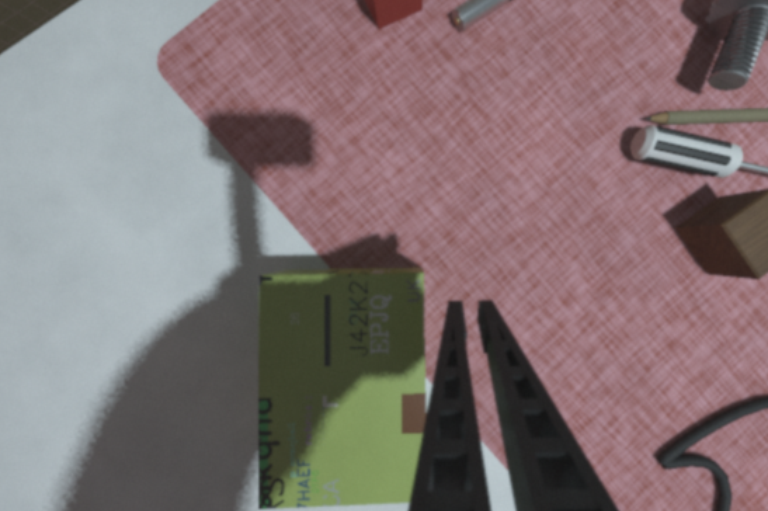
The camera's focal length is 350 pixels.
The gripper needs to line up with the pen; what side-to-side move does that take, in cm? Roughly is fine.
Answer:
Right 18 cm.
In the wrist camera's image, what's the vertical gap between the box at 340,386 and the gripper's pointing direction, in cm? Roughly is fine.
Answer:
Down 7 cm.
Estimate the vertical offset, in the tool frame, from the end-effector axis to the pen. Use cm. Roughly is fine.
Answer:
Up 4 cm.
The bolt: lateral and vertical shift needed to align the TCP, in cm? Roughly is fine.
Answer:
Right 18 cm, up 10 cm.
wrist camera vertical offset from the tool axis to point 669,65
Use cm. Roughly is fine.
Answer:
Up 7 cm.
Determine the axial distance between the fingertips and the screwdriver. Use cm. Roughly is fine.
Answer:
Around 11 cm.
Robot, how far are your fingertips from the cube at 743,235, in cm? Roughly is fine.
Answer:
Around 18 cm.
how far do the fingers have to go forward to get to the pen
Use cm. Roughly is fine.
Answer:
Around 14 cm.
